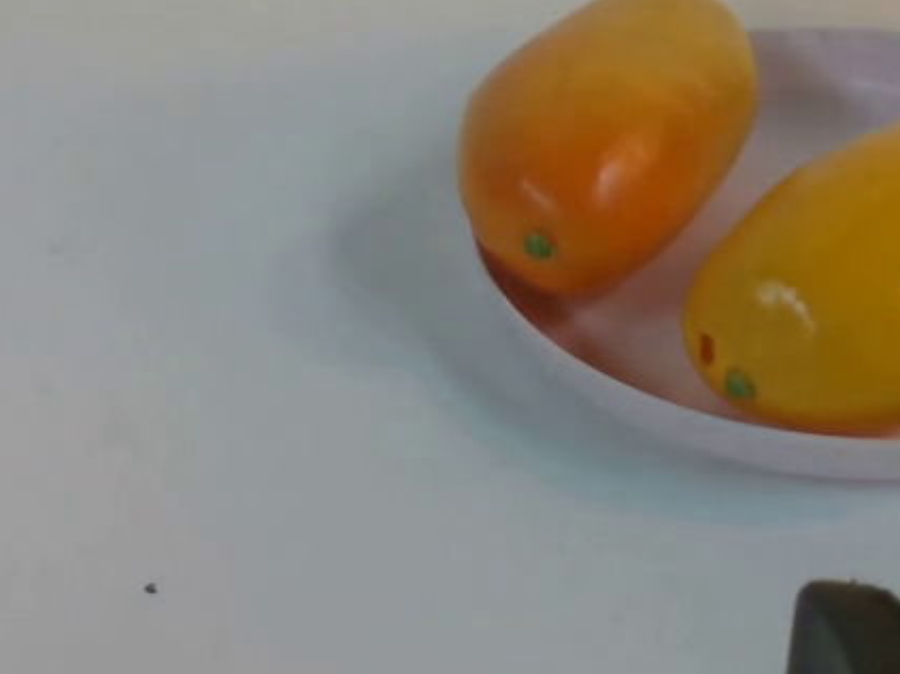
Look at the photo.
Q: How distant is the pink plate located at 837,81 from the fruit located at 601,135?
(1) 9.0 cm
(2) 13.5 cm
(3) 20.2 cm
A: (2) 13.5 cm
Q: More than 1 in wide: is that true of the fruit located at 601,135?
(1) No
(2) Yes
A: (2) Yes
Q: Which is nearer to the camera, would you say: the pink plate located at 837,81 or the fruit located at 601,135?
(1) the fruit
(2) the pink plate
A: (1) the fruit
